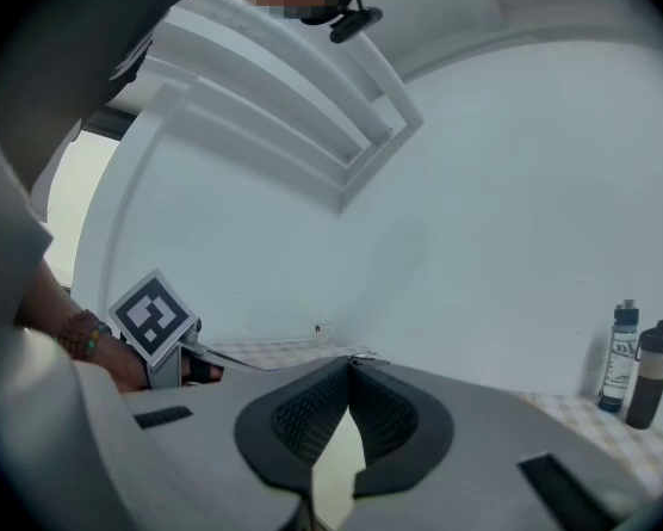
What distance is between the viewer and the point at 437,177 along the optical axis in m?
0.614

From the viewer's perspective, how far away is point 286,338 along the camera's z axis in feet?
2.546

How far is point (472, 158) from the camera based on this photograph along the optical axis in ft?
1.659

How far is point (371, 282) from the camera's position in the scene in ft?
2.499

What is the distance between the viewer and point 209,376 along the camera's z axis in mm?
160

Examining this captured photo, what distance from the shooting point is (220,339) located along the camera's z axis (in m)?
0.604

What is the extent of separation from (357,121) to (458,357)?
1.131 metres

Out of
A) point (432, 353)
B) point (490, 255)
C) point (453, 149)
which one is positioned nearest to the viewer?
point (490, 255)

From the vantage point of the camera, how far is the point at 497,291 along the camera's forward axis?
1.314 feet

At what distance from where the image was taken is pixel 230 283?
2.144 feet

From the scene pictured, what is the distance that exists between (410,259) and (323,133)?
878mm

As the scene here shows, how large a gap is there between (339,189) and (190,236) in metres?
0.813

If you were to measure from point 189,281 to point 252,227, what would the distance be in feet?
1.049

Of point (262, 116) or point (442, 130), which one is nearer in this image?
point (442, 130)

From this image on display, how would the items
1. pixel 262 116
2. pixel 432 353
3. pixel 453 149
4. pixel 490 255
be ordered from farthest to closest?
1. pixel 262 116
2. pixel 453 149
3. pixel 432 353
4. pixel 490 255

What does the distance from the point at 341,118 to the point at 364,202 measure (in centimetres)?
49.5

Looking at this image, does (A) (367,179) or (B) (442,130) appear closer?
(B) (442,130)

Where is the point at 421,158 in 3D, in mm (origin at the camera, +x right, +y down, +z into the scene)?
(396, -487, 679)

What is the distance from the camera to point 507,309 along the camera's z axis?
37.0 centimetres

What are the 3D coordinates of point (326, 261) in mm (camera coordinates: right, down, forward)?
(-29, -19, 945)

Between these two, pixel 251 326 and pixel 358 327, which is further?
pixel 358 327

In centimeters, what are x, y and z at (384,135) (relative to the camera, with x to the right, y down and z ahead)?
(28.1, -72.5, 84.4)

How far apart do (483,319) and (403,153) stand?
80.2 centimetres
